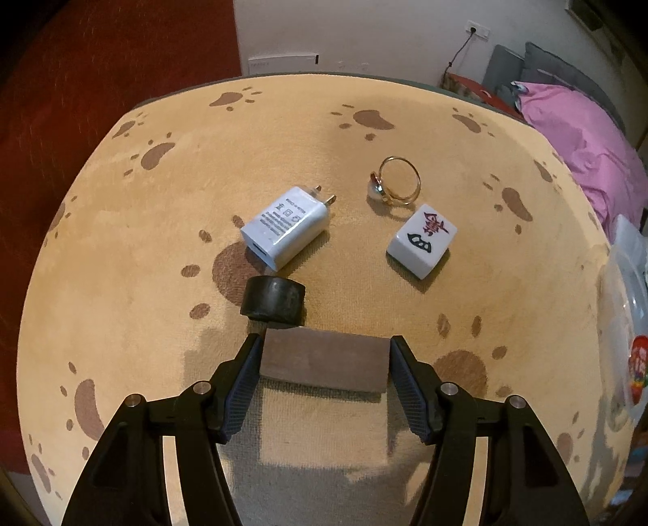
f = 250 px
Along the camera's viewing axis, pixel column 292, row 215 is 13.2 centimetres out.
Pixel column 315, row 351 and pixel column 386, row 319 differ in depth, and the closer of them is pixel column 315, row 351.
Of pixel column 440, row 335 and pixel column 317, row 114, the one farther from the camera is pixel column 317, row 114.
For pixel column 513, row 220 versus pixel column 272, row 299, the deeper object is pixel column 513, row 220.
